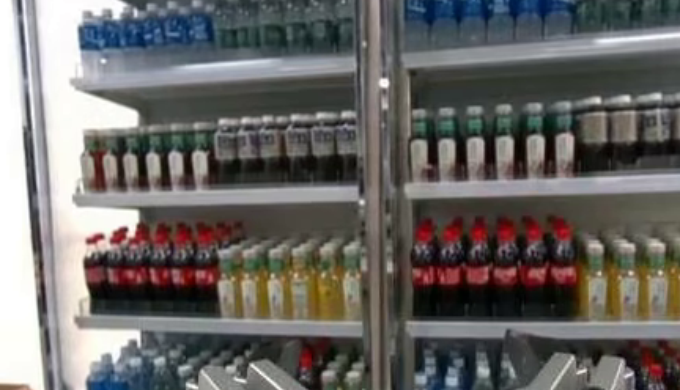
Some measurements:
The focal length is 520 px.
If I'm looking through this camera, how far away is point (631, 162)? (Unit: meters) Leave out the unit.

1.23

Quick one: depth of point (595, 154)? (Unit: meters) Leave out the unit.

1.24

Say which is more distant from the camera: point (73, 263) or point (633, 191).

point (73, 263)

